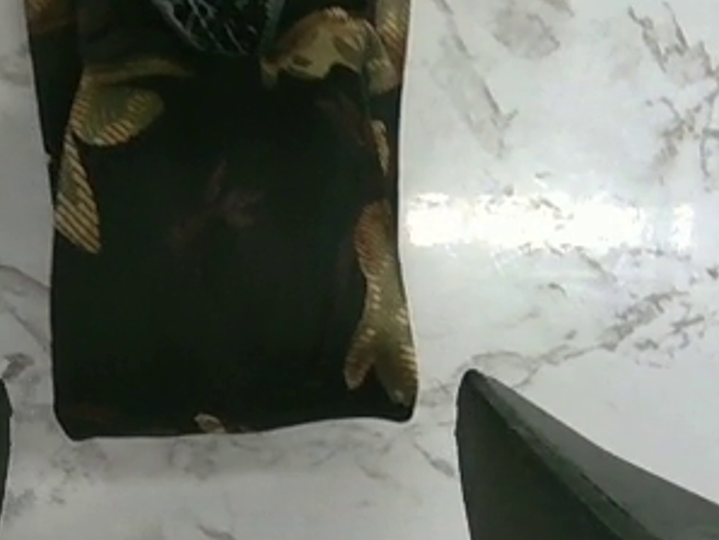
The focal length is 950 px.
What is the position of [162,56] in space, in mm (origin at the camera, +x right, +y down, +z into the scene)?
(-28, -30, 132)

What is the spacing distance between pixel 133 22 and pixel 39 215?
4.4cm

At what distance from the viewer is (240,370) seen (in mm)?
128

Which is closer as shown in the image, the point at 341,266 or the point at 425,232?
the point at 341,266

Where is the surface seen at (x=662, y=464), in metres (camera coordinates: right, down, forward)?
(0.059, 0.039, 0.195)

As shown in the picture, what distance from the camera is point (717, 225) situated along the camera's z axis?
0.596 ft

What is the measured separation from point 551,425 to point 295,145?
0.050 metres

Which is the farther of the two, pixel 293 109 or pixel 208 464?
pixel 208 464

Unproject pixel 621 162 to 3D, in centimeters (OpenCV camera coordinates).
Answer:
(4.6, -1.9, 17.5)

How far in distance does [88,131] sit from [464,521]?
11.2 centimetres

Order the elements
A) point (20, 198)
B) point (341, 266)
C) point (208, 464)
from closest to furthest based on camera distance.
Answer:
point (341, 266) → point (20, 198) → point (208, 464)

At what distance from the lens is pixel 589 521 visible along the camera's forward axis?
3.80 inches

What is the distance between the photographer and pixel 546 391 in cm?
18.6

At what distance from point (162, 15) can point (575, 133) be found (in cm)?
7.7

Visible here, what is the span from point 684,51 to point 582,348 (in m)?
0.056

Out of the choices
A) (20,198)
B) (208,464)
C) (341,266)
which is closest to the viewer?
(341,266)

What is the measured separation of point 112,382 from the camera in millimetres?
127

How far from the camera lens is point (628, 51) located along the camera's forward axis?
16.9cm

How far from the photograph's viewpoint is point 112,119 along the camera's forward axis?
4.92 inches

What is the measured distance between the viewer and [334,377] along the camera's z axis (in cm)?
12.9

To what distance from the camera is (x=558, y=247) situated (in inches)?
7.00

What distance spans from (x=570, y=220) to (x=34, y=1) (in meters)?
0.100
